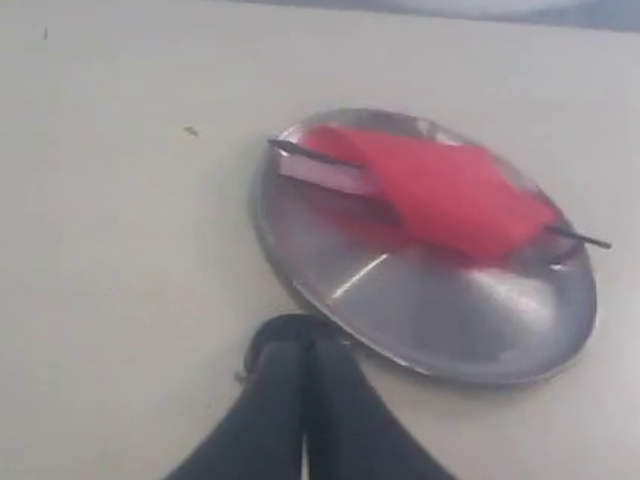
Tell me the depth offset from point (67, 61) to point (624, 127).
Answer:
21.9cm farther.
Tell me if the tray located at (494, 335) is beyond 20cm from the camera.
Answer:
yes
What's the camera depth reading for point (589, 396)?
Answer:
Around 48.3cm.
